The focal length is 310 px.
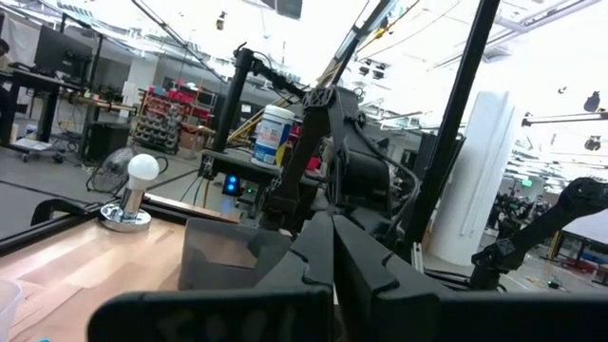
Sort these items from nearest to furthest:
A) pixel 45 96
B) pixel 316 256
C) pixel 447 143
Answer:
pixel 316 256 < pixel 447 143 < pixel 45 96

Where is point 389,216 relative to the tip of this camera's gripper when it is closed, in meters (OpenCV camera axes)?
(0.078, 0.026, 0.215)

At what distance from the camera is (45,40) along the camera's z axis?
3.212 meters

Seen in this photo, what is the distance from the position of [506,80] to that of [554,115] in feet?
3.275

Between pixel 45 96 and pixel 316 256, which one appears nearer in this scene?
pixel 316 256

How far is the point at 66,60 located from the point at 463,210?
4.939 m

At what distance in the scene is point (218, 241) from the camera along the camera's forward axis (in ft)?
1.527

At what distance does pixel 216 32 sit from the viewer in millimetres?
4390

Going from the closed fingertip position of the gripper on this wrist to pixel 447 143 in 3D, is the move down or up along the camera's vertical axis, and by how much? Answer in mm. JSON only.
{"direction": "up", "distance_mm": 90}

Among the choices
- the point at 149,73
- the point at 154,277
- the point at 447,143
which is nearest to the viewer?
the point at 154,277

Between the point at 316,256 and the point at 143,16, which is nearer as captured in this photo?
the point at 316,256

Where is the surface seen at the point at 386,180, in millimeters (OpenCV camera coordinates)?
(89, 7, 347)

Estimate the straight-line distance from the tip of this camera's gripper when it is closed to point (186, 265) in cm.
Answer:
40.1

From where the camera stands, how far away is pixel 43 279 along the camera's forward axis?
1.255 feet

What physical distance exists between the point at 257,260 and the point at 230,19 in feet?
14.986

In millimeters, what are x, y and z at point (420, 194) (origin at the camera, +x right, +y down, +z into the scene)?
(284, 51, 767)

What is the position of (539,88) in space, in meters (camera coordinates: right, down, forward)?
(2.920, -1.068, 3.823)

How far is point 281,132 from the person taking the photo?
107.8 cm

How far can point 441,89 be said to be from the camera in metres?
4.360

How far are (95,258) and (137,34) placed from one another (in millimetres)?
5022

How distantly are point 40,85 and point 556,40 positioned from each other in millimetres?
5677

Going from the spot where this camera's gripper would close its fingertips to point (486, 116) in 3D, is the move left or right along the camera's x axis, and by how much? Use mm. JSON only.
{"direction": "right", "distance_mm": 2090}

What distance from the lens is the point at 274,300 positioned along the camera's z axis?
0.036 meters

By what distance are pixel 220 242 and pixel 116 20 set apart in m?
5.166

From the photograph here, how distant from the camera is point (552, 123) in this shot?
407.5 cm

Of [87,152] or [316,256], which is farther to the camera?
[87,152]

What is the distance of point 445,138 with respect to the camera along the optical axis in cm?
73.1
